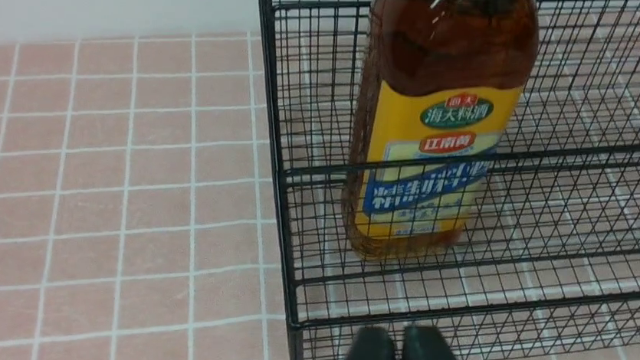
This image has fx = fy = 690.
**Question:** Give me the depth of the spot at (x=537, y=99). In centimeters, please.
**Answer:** Around 61.4 centimeters.

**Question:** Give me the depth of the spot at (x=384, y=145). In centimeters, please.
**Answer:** Around 38.0 centimeters.

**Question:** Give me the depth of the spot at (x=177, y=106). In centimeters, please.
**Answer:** Around 59.4 centimeters.

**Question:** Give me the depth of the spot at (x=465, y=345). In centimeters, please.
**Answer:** Around 46.1 centimeters.

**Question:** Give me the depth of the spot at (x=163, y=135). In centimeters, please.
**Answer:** Around 57.5 centimeters.

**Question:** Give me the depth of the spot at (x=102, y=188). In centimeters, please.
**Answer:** Around 54.1 centimeters.

